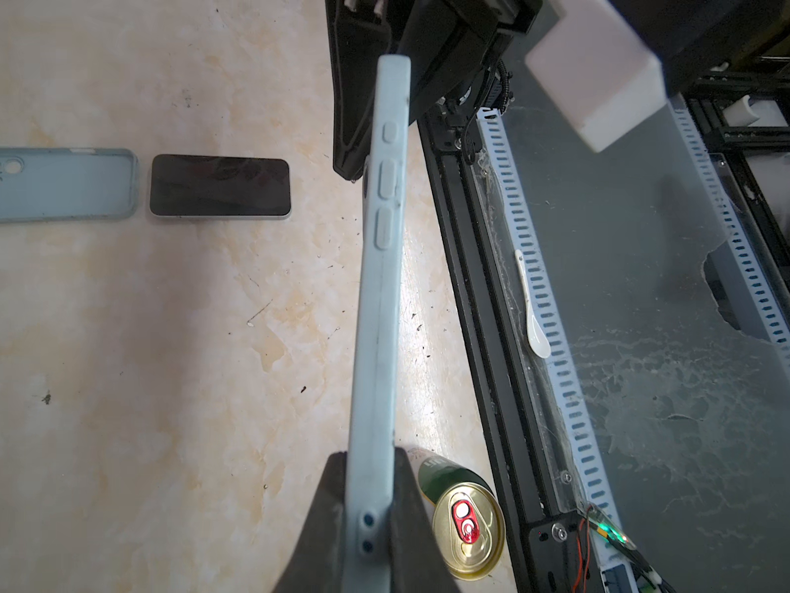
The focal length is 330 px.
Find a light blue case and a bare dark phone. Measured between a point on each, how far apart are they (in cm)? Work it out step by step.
Light blue case: pixel (18, 184), depth ~ 33.8 cm
Bare dark phone: pixel (199, 186), depth ~ 36.6 cm
Difference across the image ~ 17.2 cm
Depth difference = 36.6 - 33.8 = 2.8 cm
Total distance = sqrt(difference across the image**2 + depth difference**2) = sqrt(17.2**2 + 2.8**2) = 17.4 cm
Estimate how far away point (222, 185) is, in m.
0.372
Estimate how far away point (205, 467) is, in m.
0.304
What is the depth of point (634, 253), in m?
0.460
